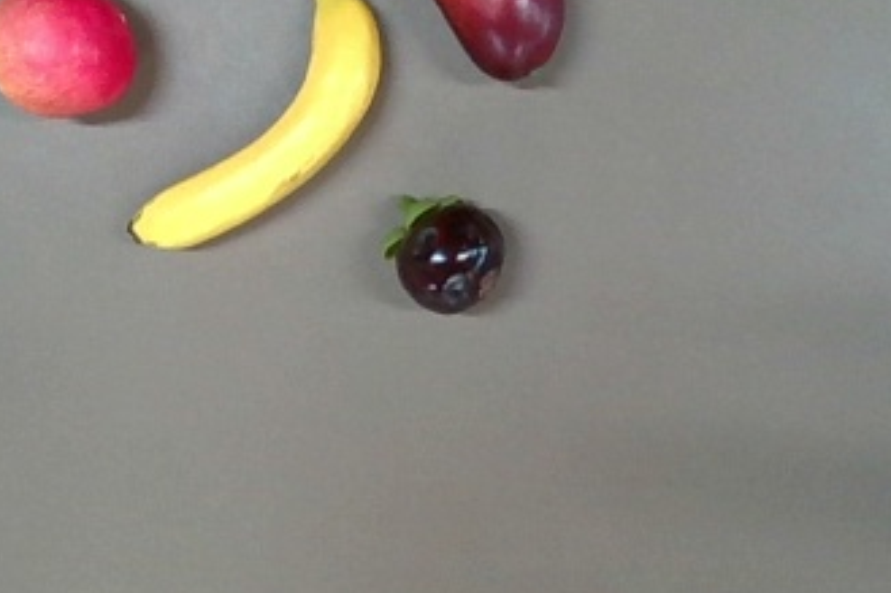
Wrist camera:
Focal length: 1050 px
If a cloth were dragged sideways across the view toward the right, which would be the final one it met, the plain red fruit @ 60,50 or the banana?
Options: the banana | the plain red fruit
the banana
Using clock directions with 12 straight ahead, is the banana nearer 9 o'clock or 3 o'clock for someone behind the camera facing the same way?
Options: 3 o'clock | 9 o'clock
9 o'clock
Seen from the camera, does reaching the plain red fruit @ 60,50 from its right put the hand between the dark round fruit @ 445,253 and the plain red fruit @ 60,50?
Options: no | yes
yes
